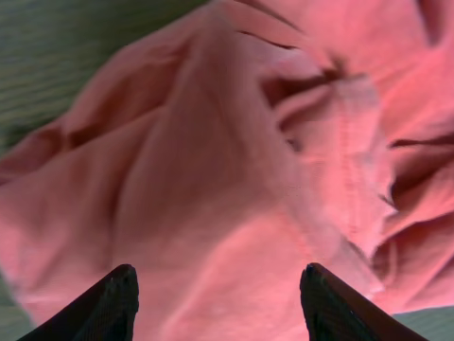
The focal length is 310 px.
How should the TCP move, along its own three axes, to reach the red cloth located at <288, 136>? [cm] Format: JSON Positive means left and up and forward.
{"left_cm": -3.2, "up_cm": 2.4, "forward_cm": 6.3}
